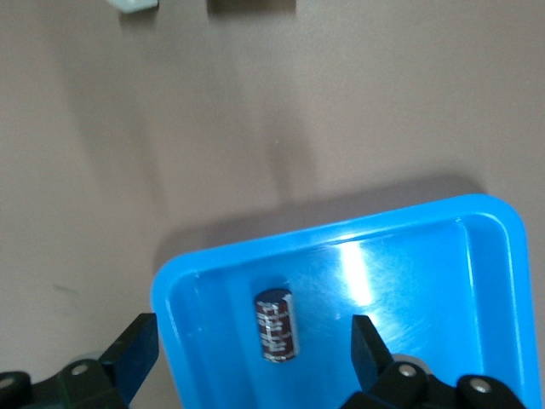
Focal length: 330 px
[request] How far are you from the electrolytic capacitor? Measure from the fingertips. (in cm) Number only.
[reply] 7.6
